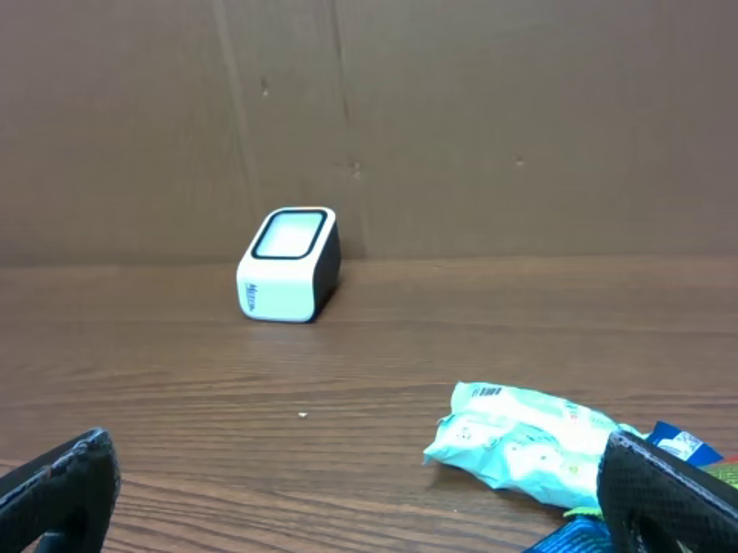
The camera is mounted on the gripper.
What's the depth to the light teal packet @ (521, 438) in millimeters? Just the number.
308

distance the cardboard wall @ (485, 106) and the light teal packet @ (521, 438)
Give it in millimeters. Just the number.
383

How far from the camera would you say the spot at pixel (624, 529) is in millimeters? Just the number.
88

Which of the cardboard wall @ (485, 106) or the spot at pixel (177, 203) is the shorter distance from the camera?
cardboard wall @ (485, 106)

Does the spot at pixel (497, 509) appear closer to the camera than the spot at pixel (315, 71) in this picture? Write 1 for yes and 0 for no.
1

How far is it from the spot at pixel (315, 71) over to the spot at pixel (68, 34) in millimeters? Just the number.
338

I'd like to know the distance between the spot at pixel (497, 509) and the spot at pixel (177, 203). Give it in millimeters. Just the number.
585

